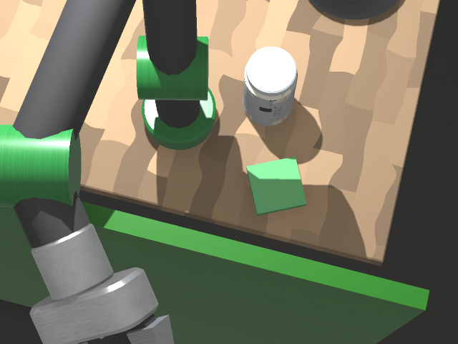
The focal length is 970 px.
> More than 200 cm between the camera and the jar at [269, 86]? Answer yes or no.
no
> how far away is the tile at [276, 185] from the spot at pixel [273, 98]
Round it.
around 13 cm
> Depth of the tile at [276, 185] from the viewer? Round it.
around 131 cm
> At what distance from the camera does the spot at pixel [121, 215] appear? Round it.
around 96 cm
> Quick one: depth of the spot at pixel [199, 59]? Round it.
around 114 cm
